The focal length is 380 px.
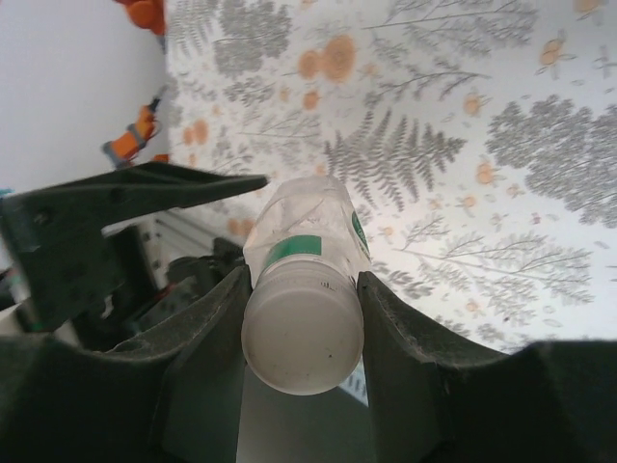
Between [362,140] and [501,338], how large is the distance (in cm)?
22.9

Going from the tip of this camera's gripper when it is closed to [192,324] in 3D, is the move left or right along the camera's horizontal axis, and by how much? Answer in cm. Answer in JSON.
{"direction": "left", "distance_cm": 2.6}

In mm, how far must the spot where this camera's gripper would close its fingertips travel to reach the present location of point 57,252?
115

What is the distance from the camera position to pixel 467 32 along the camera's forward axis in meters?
0.307

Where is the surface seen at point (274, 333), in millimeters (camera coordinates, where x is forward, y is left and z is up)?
(122, 12, -33)

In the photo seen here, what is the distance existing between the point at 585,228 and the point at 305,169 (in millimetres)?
285

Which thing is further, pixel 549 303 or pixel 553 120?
pixel 549 303

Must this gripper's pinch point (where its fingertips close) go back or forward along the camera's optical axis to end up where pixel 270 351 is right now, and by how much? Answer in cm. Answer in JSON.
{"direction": "back", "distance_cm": 2.6}

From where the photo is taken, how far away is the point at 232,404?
110mm

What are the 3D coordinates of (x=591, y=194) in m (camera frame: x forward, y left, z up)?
(0.270, -0.202, 0.026)

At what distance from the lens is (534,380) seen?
0.125ft

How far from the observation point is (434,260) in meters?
0.364

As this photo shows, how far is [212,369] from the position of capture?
0.287 ft

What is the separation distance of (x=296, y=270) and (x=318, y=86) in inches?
13.37

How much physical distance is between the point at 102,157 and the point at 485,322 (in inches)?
25.34

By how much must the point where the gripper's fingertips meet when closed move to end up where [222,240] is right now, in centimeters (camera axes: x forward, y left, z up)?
(42.2, 13.1, 0.3)

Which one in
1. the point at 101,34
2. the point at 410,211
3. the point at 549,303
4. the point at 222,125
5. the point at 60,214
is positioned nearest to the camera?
the point at 60,214

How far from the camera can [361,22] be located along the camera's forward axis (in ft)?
1.216

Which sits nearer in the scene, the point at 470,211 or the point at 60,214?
the point at 60,214

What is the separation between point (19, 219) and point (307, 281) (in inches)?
5.05

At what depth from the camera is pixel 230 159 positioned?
0.556m

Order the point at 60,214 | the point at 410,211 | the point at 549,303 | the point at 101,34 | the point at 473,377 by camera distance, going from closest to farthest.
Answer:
the point at 473,377 < the point at 60,214 < the point at 549,303 < the point at 410,211 < the point at 101,34

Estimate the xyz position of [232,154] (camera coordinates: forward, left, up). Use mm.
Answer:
(550, 113, 109)

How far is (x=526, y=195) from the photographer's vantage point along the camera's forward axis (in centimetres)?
29.9

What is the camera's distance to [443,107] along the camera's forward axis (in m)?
0.331

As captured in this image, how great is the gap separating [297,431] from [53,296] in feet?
1.601

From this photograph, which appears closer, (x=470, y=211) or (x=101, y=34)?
(x=470, y=211)
